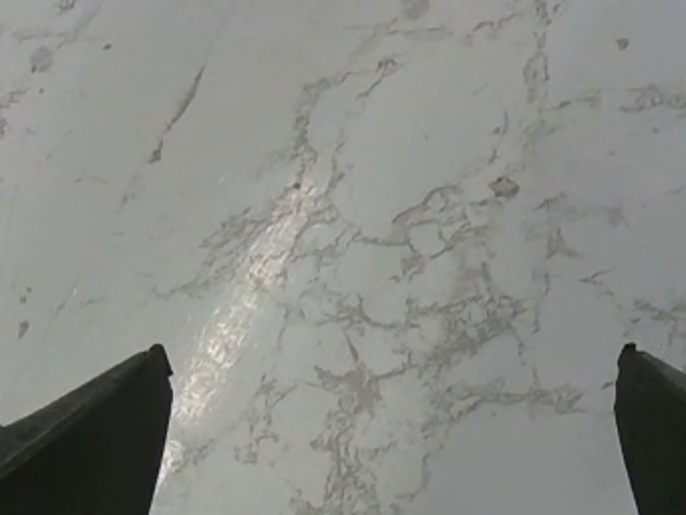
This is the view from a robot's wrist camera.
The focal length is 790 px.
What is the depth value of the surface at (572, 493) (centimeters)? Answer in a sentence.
I'd say 33.3 centimeters.
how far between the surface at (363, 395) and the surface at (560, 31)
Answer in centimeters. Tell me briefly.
Estimated: 18.8 centimeters.
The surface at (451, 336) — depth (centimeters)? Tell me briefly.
Looks like 35.1 centimeters.
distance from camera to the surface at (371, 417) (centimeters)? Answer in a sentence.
I'd say 35.8 centimeters.
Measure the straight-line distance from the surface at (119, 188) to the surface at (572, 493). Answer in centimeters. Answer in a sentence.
That's roughly 25.9 centimeters.
